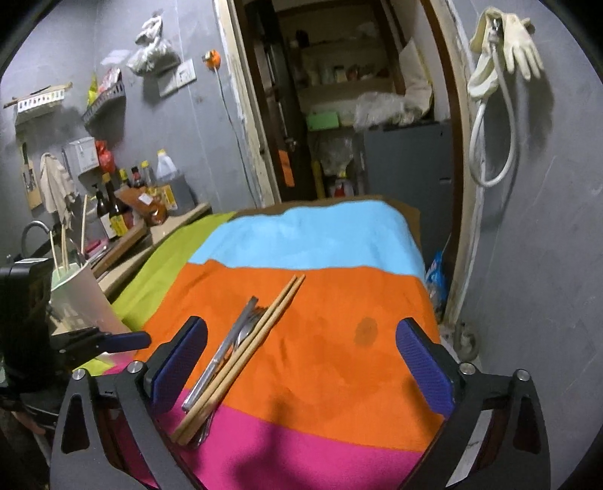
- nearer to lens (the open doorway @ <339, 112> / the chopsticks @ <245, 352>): the chopsticks
